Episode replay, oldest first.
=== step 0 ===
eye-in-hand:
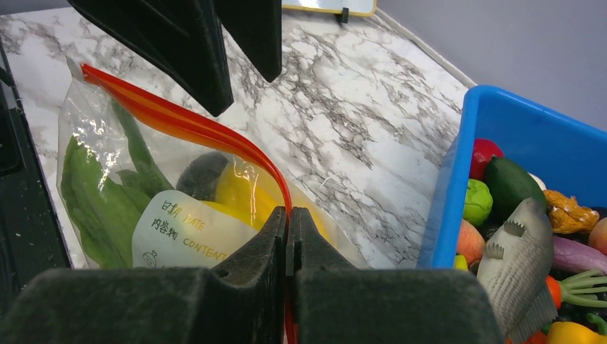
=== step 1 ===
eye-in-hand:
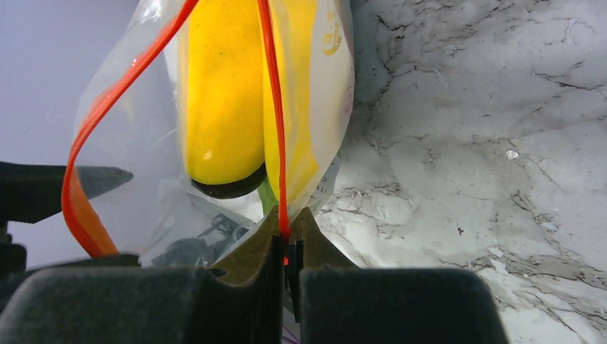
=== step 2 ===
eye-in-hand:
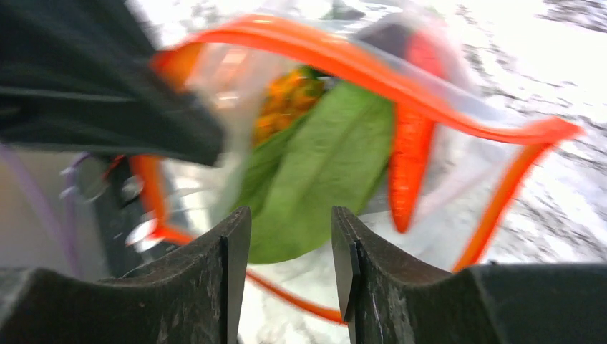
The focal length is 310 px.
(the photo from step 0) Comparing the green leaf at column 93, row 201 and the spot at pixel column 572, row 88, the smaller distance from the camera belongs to the green leaf at column 93, row 201.
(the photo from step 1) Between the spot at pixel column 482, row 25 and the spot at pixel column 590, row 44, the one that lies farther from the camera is the spot at pixel column 482, row 25.
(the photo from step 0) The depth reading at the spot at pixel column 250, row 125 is 46.7 centimeters.
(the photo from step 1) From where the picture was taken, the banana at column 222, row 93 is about 15.8 centimeters away.
